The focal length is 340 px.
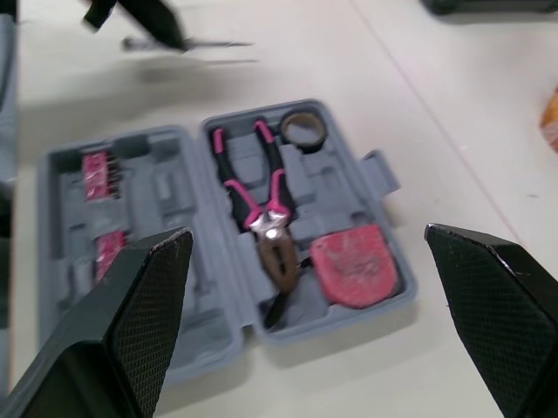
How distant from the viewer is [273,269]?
0.24 meters

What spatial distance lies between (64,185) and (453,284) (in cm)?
28.9

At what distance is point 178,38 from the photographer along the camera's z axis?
1.039ft

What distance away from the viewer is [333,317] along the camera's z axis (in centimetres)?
23.1

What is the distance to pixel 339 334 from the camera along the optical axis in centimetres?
23.6

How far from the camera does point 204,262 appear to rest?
0.24 m

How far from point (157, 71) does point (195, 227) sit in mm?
188

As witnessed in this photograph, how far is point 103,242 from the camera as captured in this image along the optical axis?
0.24 meters

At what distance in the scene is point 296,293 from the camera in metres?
0.24

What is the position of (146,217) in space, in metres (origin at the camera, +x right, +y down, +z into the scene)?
(-0.103, 0.006, 0.263)

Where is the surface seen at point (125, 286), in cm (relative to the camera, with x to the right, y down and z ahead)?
(-3.0, 1.5, 6.5)

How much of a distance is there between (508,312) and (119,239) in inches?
9.42

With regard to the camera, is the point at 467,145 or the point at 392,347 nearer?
the point at 392,347

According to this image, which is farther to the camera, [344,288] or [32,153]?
[32,153]

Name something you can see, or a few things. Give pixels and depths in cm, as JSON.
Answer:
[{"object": "pliers", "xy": [275, 235], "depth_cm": 25.6}]

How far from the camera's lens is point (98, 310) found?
0.06m

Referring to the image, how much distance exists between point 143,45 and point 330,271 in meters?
0.31

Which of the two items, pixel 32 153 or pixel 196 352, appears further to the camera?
pixel 32 153
